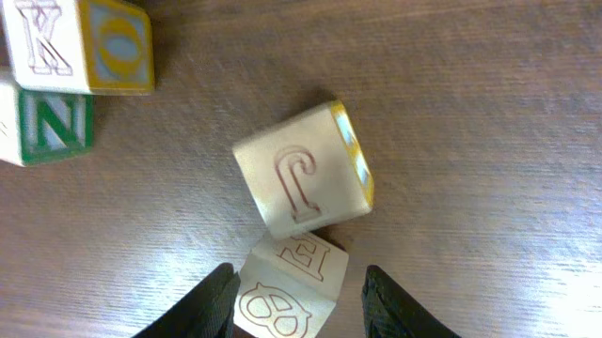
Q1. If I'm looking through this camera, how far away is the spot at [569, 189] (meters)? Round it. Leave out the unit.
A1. 0.09

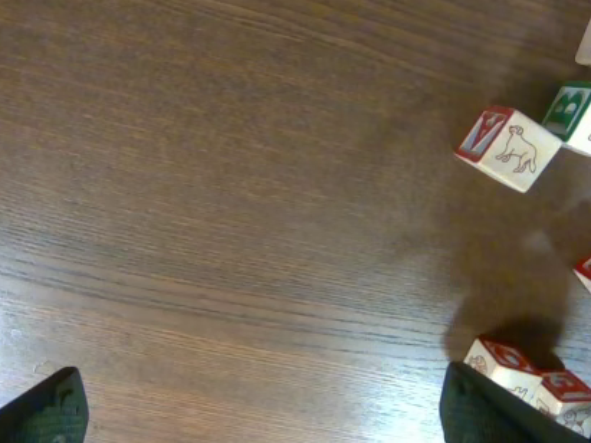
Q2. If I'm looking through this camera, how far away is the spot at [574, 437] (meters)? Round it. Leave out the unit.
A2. 0.07

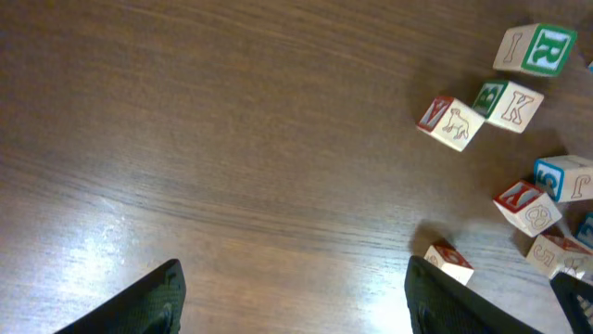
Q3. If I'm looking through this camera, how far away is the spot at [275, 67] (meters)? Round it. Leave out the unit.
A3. 0.23

